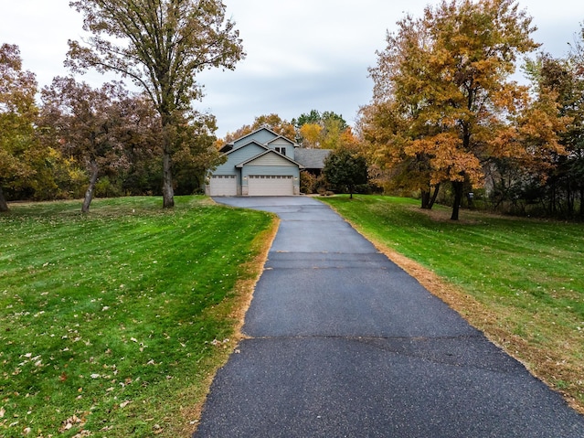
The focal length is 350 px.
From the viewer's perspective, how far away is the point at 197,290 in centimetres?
761

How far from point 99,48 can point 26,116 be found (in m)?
5.80

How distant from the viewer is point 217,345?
203 inches

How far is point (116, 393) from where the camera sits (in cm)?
405

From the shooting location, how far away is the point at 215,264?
379 inches

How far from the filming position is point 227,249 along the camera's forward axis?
451 inches

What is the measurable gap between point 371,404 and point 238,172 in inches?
1326

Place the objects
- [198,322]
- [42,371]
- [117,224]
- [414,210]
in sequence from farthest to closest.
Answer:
[414,210] > [117,224] > [198,322] > [42,371]

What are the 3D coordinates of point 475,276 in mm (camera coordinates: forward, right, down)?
(8690, 4590, 1439)

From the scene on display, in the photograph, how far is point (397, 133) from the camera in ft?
58.6

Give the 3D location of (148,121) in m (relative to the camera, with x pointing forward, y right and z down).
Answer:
(20.56, -8.48, -5.77)

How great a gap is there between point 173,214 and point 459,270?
50.8ft

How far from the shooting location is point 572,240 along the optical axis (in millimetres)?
14369

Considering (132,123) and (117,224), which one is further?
(132,123)

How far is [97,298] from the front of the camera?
23.7ft

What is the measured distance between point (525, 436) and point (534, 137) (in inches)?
659

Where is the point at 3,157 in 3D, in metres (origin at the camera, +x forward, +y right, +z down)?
(16.99, -14.09, -2.99)

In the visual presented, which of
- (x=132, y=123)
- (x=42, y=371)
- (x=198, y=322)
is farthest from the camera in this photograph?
(x=132, y=123)

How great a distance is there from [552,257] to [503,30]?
11474mm

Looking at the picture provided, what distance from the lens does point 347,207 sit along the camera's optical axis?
23.9 metres

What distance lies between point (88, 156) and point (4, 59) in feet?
21.1

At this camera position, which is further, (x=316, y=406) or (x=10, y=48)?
(x=10, y=48)

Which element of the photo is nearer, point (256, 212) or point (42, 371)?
point (42, 371)
